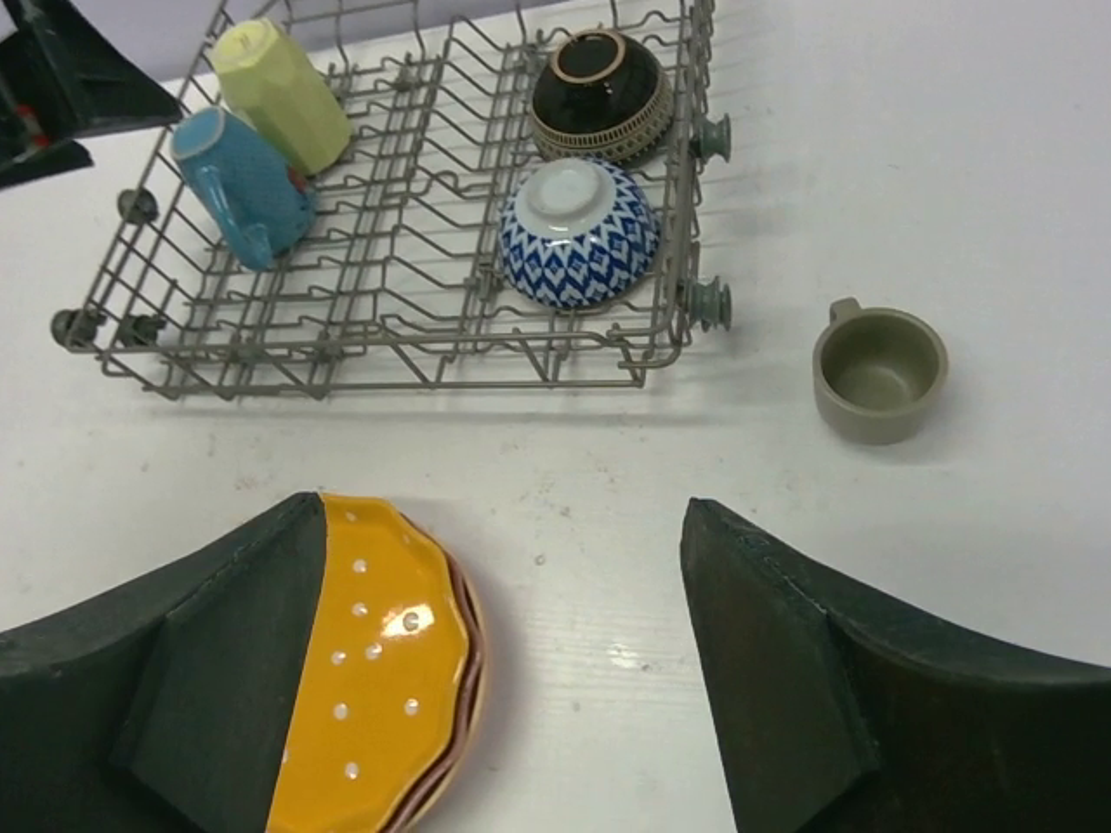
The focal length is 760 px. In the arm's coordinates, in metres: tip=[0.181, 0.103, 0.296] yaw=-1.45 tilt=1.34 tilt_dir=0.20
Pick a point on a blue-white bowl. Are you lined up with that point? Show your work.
Blue-white bowl: pixel (578, 224)
Spot straight below the gripper: (668, 680)
Error right in the image ≈ -0.029 m
Error up in the image ≈ 0.277 m
Image right, in the arm's axes = (cos(yaw), sin(yaw)) = (cos(-1.45), sin(-1.45)) = (0.121, -0.993)
Image up, in the arm's axes = (-sin(yaw), cos(yaw)) = (0.993, 0.121)
Move = error right · image right + error up · image up = -0.029 · (0.121, -0.993) + 0.277 · (0.993, 0.121) = (0.272, 0.062) m
Target = tip + move = (0.181, 0.103) + (0.272, 0.062) = (0.453, 0.165) m
Distance to move = √(0.272² + 0.062²) = 0.279 m
Lined up (within 0.02 m)? 0.279 ≥ 0.02, so no
